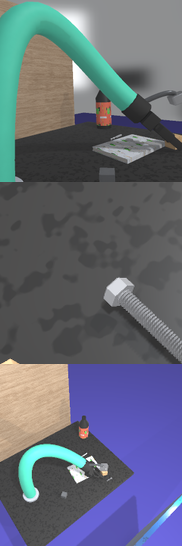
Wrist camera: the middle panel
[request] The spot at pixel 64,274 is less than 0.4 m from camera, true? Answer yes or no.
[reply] Yes.
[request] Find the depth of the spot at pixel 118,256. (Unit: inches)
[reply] 6.1 in, roughly.
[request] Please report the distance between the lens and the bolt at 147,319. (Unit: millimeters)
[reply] Around 134 mm.
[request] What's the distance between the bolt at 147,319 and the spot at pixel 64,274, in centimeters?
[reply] They're about 3.8 cm apart.
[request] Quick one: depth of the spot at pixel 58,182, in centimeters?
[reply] The spot at pixel 58,182 sits about 17.4 cm away.
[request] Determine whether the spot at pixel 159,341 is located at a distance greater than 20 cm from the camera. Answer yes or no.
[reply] No.
